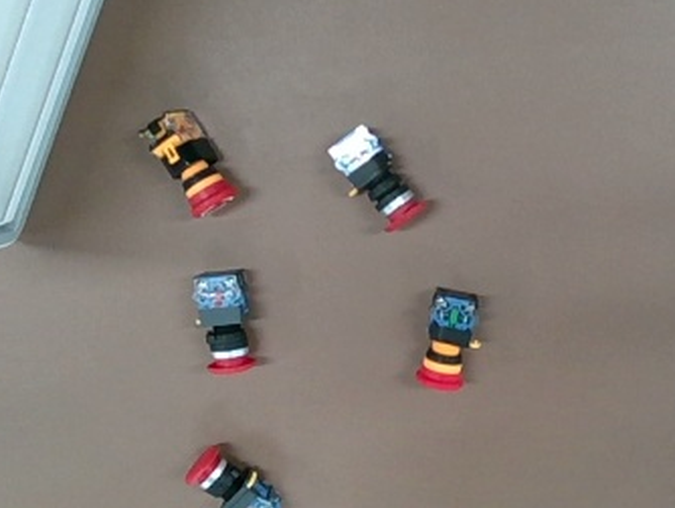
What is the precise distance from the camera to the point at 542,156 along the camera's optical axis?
0.592m

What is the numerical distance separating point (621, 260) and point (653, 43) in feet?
0.542

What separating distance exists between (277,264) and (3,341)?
0.769ft

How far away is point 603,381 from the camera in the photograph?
61.5 centimetres

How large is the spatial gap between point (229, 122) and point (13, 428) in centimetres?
31.5

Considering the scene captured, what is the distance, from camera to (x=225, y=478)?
64.4 centimetres

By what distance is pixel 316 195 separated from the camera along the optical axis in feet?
2.023

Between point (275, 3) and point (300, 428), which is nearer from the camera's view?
point (275, 3)

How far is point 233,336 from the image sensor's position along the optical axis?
0.618 m

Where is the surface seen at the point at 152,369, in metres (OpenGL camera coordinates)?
(-0.149, -0.095, -0.656)

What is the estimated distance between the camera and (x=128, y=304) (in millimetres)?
649

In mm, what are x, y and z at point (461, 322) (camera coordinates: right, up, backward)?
(96, -53, -592)

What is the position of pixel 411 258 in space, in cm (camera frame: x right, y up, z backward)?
(5.9, -0.4, -61.7)

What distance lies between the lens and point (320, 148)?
2.003 feet

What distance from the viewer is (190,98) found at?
61.5 cm

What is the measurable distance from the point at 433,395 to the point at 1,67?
387 millimetres

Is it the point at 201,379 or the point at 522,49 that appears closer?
the point at 522,49

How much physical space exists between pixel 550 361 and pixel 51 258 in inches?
16.00

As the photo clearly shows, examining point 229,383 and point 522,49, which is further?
point 229,383

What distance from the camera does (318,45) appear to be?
0.598m

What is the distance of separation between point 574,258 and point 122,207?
0.356 metres
